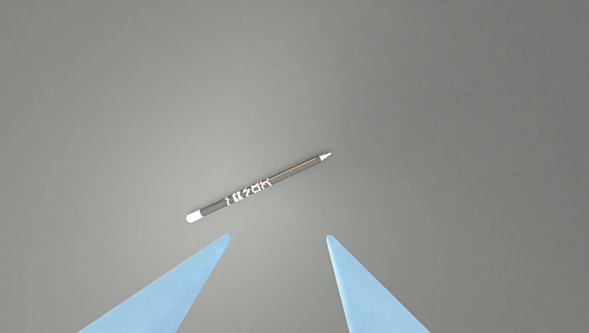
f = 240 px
Operator: Q: distance between point x=145, y=118 and the pen at x=257, y=187? Measure in centimeters.
Robot: Best guess: 12.0 cm.
Operator: Need depth of point x=99, y=259 from the camera. Measure in centimeters.
Robot: 23.9 cm or so.
Operator: What's the spatial distance between point x=99, y=259 and point x=586, y=103? Measure in centimeters.
Robot: That's roughly 48.4 cm.
Operator: Could you estimate how far the pen at x=257, y=187 is from the camera? Measure in centimeters.
Robot: That's 22.0 cm.
Operator: Where along the depth axis is point x=429, y=69, counting from the camera? Measure in centimeters.
Robot: Somewhere near 21.1 cm.
Operator: camera to point x=586, y=103 distance pls
Measure in centimeters.
Robot: Roughly 21.5 cm.
Operator: Compute the depth of point x=160, y=241 in camera coordinates. Measure in centimeters.
Robot: I'd estimate 23.6 cm.
